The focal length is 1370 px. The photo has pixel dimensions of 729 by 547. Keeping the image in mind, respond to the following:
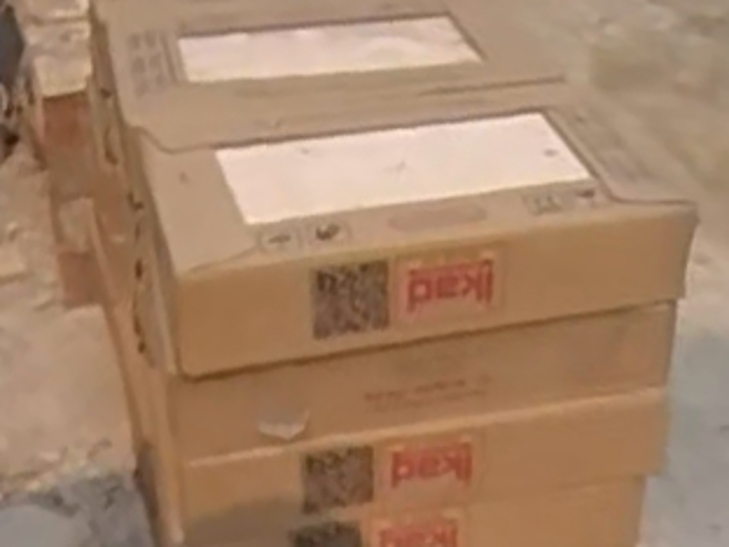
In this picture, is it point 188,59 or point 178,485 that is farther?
point 188,59

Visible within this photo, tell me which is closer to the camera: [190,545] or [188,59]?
[190,545]

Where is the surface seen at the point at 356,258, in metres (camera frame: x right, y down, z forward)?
(-0.006, -0.012, 1.035)

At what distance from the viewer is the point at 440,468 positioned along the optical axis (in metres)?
1.170

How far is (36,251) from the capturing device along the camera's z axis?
82.15 inches

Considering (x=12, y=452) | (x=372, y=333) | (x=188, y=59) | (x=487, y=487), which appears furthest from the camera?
(x=12, y=452)

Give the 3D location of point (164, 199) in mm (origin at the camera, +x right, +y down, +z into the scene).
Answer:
(-165, -61, 1144)

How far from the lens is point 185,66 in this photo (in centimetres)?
135.2

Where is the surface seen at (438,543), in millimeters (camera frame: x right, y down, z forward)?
(64, 234, 1201)

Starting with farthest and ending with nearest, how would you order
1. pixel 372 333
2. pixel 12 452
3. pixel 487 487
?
pixel 12 452 > pixel 487 487 > pixel 372 333

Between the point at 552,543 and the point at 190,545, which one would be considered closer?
the point at 190,545

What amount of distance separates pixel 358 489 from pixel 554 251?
0.263m

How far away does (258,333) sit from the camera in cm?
105.1

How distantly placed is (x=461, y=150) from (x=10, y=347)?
919 mm

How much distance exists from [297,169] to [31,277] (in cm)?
94.7

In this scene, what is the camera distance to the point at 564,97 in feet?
4.138

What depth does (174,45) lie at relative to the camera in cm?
135.3

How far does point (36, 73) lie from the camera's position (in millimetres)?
1974

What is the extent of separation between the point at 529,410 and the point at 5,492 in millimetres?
733

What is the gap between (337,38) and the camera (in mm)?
1403

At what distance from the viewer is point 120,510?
5.176ft

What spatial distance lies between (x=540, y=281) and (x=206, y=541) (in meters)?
0.348

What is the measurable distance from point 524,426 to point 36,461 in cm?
73.3
